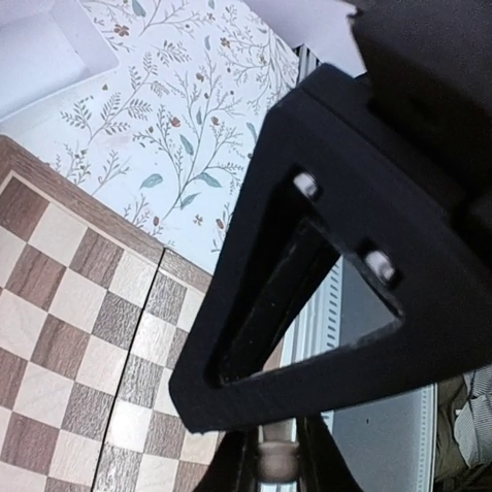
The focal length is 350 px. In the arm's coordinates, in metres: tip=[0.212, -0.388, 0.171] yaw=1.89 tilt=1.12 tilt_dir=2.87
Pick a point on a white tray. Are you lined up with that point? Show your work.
White tray: pixel (22, 54)
Where the gripper would land if lowered straight down: (99, 391)
Offset right in the image ≈ -0.118 m
Offset up in the image ≈ 0.227 m
Image right, in the arm's axes = (cos(yaw), sin(yaw)) = (cos(1.89), sin(1.89)) = (-0.314, 0.949)
Image up, in the arm's axes = (-sin(yaw), cos(yaw)) = (-0.949, -0.314)
Move = offset right × image right + offset up × image up = -0.118 × (-0.314, 0.949) + 0.227 × (-0.949, -0.314) = (-0.178, -0.183) m
New position = tip + move = (0.212, -0.388) + (-0.178, -0.183) = (0.034, -0.571) m
Distance to move = √((-0.178)² + (-0.183)²) = 0.255 m
Lined up (within 0.02 m)? 0.255 ≥ 0.02, so no
